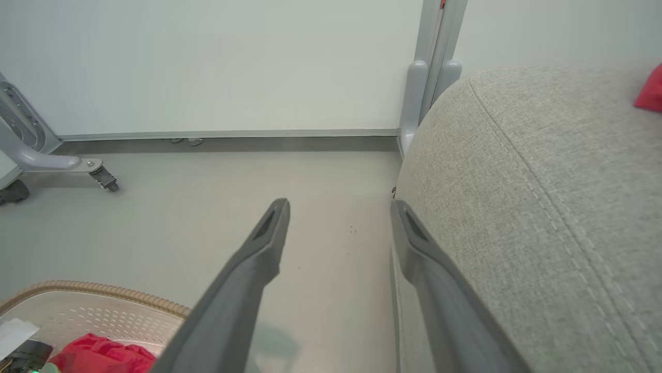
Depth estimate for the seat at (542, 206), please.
Approximately 0.124 m.

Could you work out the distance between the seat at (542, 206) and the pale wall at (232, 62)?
Approximately 0.569 m.

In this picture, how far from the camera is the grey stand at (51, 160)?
It's about 0.558 m away.

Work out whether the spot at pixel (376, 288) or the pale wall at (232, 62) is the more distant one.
The pale wall at (232, 62).

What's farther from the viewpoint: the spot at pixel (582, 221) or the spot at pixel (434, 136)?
The spot at pixel (434, 136) is the more distant one.

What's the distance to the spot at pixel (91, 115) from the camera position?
The spot at pixel (91, 115) sits about 0.613 m away.

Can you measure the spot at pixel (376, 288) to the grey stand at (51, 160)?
The distance is about 0.776 m.

